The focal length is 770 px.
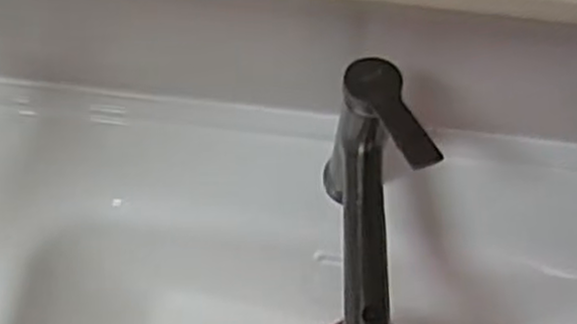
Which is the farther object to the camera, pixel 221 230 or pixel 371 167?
pixel 221 230

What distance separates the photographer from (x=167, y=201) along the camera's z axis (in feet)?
2.539

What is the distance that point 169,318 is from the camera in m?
0.758

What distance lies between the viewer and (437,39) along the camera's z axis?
0.663 meters

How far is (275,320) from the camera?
0.772 m

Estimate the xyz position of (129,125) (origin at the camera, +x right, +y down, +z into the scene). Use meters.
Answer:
(-0.160, -0.037, 0.766)

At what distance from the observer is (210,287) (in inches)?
30.42

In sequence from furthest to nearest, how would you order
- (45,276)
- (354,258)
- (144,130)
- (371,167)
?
(144,130) → (45,276) → (371,167) → (354,258)

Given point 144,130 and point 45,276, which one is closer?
point 45,276

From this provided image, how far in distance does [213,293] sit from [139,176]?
0.459 feet

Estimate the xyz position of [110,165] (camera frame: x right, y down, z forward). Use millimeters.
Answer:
(-179, 4, 763)

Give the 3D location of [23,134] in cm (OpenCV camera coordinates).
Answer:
(-26.0, -2.7, 74.0)

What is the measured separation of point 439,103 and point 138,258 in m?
0.329

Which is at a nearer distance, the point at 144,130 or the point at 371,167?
the point at 371,167

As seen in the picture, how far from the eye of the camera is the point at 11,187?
0.731 metres

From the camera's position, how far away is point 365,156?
0.590 m

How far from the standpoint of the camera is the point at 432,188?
2.253ft

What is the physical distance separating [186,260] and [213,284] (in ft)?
0.120

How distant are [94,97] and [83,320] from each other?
0.219 metres

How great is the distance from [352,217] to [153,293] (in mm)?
285

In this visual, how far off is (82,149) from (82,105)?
1.75 inches

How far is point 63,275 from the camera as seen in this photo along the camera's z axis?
70.0 centimetres

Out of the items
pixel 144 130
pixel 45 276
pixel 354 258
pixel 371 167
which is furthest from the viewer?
pixel 144 130
